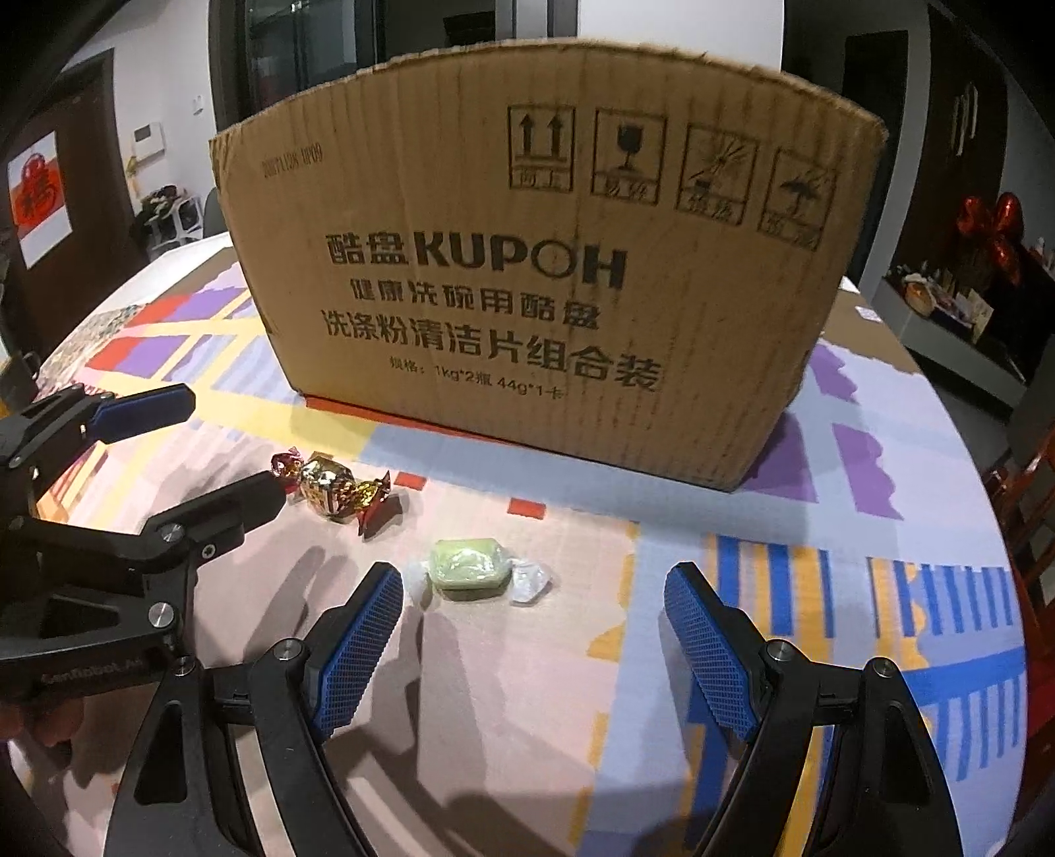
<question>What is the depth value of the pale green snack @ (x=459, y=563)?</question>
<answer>About 5.2 inches.</answer>
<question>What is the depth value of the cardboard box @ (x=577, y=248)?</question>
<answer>About 3.9 inches.</answer>
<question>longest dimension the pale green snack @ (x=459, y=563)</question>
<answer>About 1.1 inches.</answer>
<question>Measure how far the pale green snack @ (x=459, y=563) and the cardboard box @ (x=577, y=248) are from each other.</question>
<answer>About 4.1 inches.</answer>
